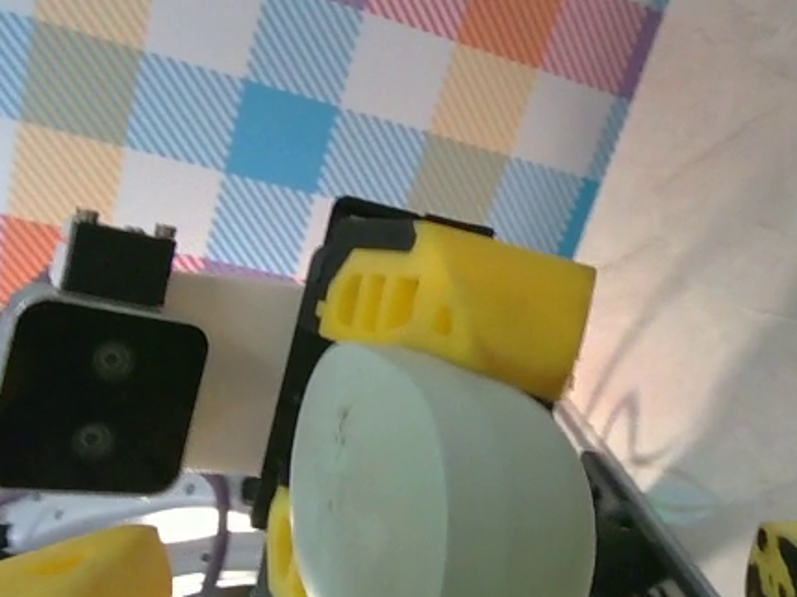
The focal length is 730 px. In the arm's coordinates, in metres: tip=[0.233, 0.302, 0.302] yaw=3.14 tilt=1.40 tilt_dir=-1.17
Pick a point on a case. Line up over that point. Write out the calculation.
Case: pixel (438, 534)
Where the gripper would land: (457, 561)
Error right in the image ≈ 0.013 m (as if seen from straight overhead; perspective puts the point's pixel left of the landing spot)
Error up in the image ≈ -0.003 m
Image right, in the arm's axes = (cos(yaw), sin(yaw)) = (cos(3.14), sin(3.14)) = (-1.000, 0.002)
Image up, in the arm's axes = (-sin(yaw), cos(yaw)) = (-0.002, -1.000)
Move = error right * image right + error up * image up = 0.013 * (-1.000, 0.002) + (-0.003) * (-0.002, -1.000) = (-0.013, 0.003) m
Goal = tip + move = (0.233, 0.302) + (-0.013, 0.003) = (0.220, 0.305) m
Distance to move = sqrt((-0.013)^2 + 0.003^2) = 0.013 m
Lined up already (within 0.02 m)? 0.013 < 0.02, so yes
